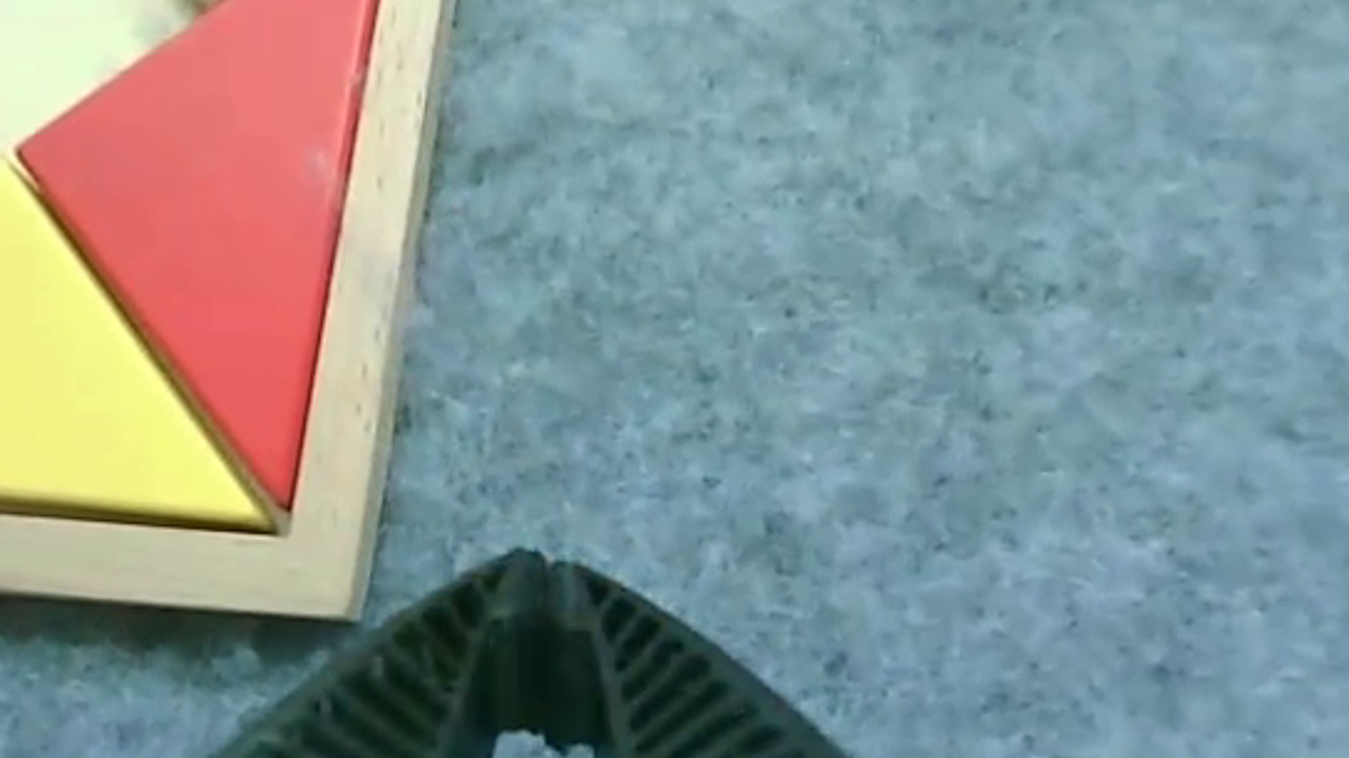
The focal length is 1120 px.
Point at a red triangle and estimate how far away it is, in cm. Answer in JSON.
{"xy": [197, 175], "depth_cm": 15.7}
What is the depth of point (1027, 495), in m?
0.150
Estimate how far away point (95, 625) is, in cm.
14.9
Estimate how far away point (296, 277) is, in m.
0.152
